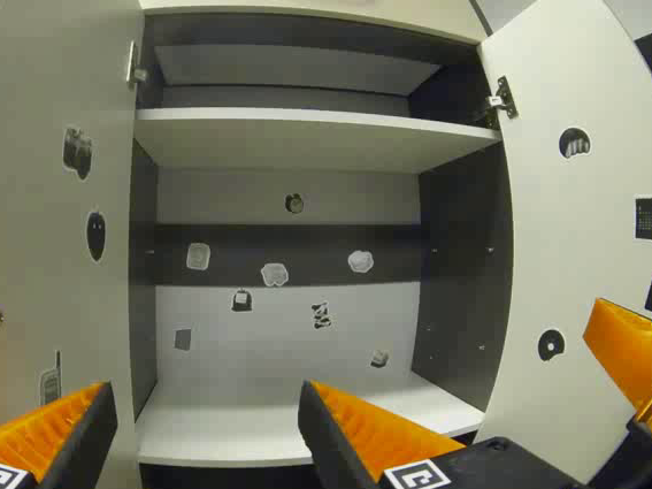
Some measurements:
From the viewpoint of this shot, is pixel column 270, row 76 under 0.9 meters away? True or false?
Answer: true
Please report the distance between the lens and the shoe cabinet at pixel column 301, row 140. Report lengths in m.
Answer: 0.520 meters
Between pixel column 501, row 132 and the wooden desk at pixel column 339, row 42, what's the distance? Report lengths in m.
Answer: not in the image
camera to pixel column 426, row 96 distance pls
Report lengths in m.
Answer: 0.728 meters
